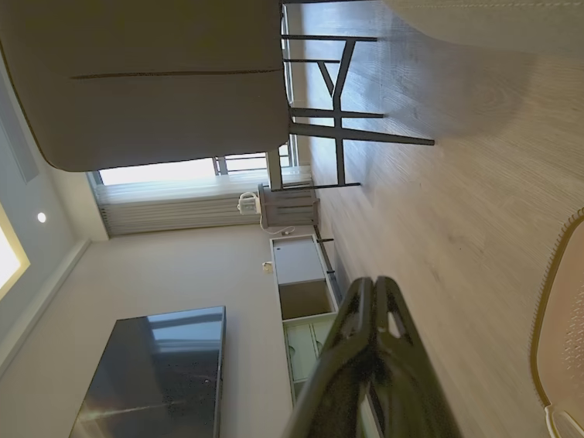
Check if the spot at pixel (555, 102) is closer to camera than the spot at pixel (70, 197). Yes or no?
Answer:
yes
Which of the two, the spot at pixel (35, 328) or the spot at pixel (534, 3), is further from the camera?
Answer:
the spot at pixel (35, 328)
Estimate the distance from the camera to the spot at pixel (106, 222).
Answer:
~395 centimeters
